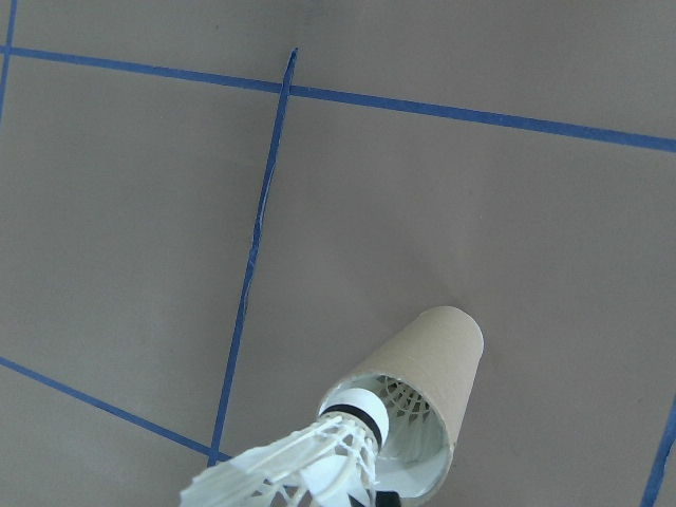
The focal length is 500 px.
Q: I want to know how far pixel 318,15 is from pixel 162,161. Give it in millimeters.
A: Around 223 mm.
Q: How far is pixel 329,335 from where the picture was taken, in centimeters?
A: Its depth is about 48.5 cm.
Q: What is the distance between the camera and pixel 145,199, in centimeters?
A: That's 55.0 cm.
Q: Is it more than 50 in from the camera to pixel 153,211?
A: No
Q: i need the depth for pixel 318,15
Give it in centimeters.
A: 47.5 cm, roughly.
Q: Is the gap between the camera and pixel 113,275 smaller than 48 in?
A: Yes
